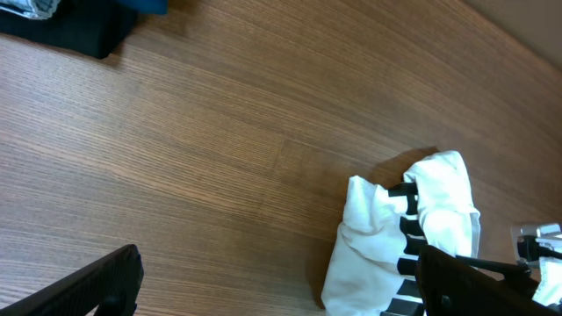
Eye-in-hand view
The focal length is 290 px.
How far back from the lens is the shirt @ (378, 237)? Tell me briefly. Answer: Somewhere near 32.7 cm.
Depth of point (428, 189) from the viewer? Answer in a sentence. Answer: The depth is 35.4 cm.
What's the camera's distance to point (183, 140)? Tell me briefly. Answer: Looks like 30.2 cm.
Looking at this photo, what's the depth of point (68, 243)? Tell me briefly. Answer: Around 27.4 cm.
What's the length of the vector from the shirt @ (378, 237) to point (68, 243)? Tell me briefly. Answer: About 32.2 cm apart.
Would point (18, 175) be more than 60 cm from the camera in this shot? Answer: no
